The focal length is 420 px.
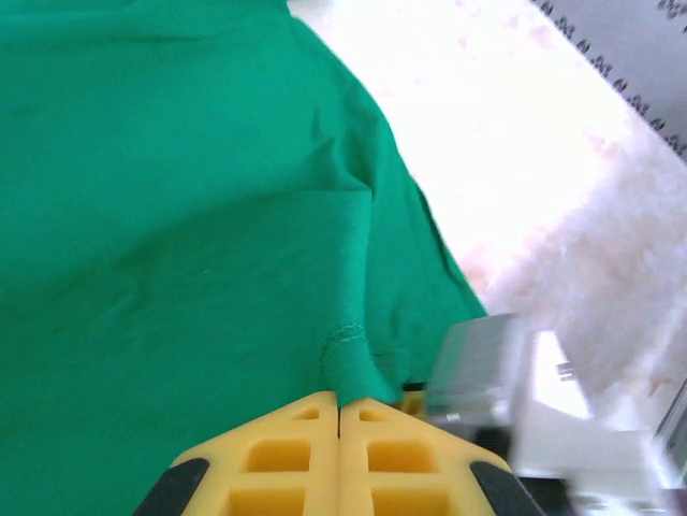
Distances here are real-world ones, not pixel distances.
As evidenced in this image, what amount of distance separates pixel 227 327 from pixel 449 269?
0.150 metres

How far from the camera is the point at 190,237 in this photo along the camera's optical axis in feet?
0.812

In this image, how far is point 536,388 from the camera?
105 millimetres

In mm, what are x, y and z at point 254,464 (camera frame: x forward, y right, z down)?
(71, -14, 34)

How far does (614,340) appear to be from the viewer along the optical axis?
0.316 metres

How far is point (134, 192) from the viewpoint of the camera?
0.807ft

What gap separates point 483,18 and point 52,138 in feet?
1.204

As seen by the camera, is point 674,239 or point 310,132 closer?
point 310,132

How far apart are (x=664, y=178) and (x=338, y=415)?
0.443 metres

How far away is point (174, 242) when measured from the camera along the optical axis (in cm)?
24.5

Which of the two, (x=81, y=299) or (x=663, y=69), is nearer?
(x=81, y=299)

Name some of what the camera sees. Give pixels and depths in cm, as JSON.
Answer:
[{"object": "t-shirt", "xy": [162, 215], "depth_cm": 24.8}]

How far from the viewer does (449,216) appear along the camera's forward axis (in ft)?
1.018

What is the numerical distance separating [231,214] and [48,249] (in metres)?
0.100

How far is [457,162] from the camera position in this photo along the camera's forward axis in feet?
1.075

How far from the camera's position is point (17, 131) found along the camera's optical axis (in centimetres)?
24.0

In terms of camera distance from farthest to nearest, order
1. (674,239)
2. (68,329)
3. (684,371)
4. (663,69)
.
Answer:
(663,69), (674,239), (684,371), (68,329)

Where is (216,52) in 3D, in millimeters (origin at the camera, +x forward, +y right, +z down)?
(288, -83, -144)
